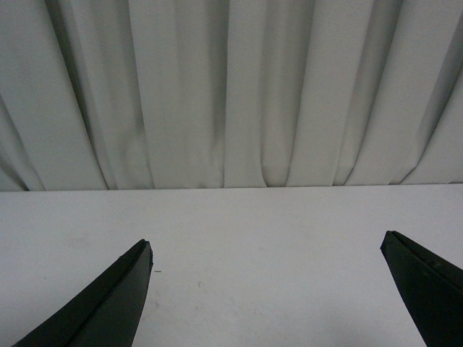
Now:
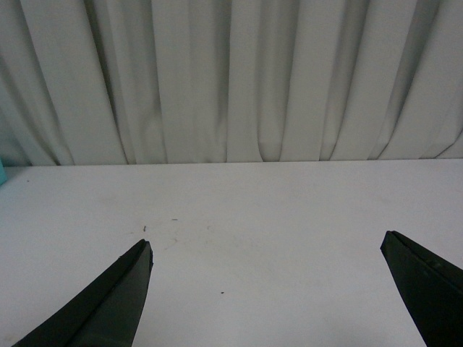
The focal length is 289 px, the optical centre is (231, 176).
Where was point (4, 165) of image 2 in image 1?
out of view
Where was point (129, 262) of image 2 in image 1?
on the gripper
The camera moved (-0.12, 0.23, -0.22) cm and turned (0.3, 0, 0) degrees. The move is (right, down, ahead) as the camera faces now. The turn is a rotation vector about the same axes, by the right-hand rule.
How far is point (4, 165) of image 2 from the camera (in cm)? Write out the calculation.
In image 1: out of view, so can't triangulate
Depth by eye ~ 65.7 cm
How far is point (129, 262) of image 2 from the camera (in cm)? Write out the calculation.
In image 1: it moves with the camera, so can't triangulate
Depth by eye ~ 8.7 cm
